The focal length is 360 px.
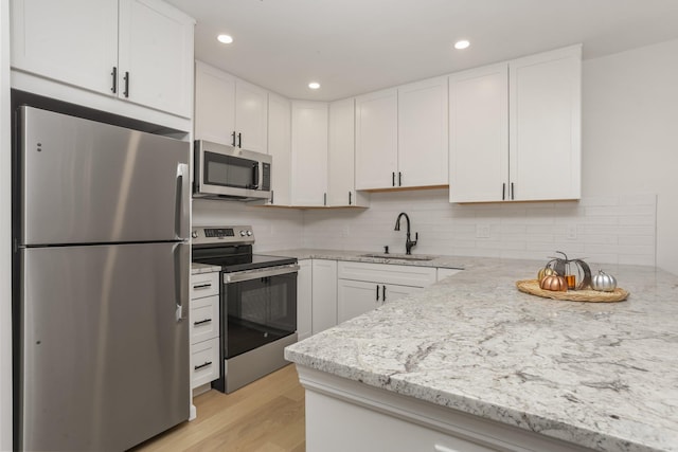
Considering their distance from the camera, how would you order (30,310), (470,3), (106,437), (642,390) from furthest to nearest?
(470,3) > (106,437) > (30,310) > (642,390)

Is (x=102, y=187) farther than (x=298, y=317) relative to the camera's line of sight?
No

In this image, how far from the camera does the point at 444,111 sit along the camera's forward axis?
9.78 ft

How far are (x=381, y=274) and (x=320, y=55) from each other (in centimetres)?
176

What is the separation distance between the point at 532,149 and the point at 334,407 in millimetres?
2490

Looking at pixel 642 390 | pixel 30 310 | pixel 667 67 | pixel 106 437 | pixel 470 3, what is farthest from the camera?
pixel 667 67

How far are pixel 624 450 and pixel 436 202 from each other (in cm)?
293

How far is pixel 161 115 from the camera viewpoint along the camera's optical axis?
1964 millimetres

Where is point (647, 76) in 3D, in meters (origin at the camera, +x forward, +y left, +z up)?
(2.53, -2.17, 1.05)

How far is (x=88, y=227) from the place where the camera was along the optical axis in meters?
1.58

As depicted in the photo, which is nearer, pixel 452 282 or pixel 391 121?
pixel 452 282

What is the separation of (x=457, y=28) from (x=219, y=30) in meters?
1.50

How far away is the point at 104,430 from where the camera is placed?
1659 millimetres

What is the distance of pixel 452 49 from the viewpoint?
8.35ft

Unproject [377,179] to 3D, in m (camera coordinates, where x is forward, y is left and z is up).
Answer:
(3.32, -0.36, 0.43)

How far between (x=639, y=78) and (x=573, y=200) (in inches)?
37.4

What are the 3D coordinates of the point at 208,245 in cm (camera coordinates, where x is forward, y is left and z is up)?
(289, 105, -15)

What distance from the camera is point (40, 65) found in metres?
1.50

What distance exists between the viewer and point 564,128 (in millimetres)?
2508

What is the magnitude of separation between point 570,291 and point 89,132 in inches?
83.4

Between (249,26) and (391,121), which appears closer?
(249,26)

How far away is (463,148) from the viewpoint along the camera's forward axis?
9.49 ft

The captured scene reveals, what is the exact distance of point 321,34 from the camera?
235 cm
